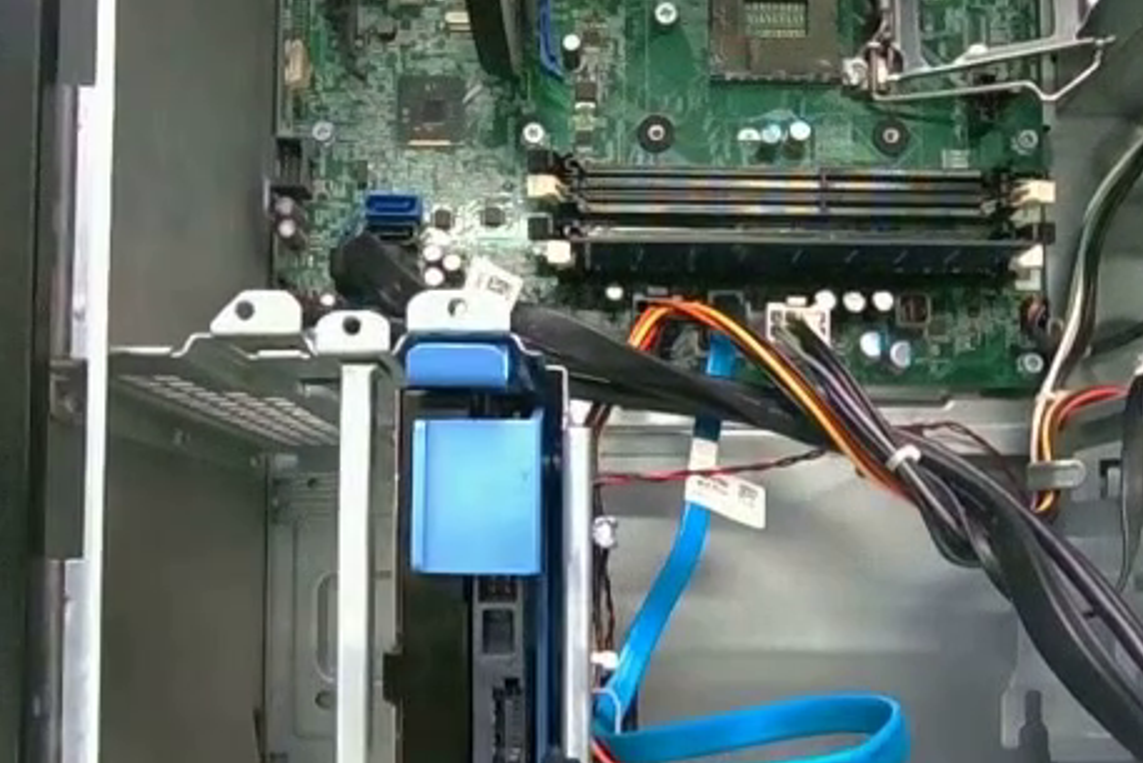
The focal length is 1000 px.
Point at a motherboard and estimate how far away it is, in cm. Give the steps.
Location: (614, 108)
Endpoints: (278, 150), (1044, 150)
Span in pixels = 1044 − 278 = 766 px
Real span ≈ 24.2 cm
Depth = focal length × real span ÷ span in pixels = 1000 × 24.2 ÷ 766 = 31.6 cm
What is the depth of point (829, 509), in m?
0.329
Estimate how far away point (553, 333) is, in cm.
24.1
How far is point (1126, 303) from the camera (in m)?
0.323
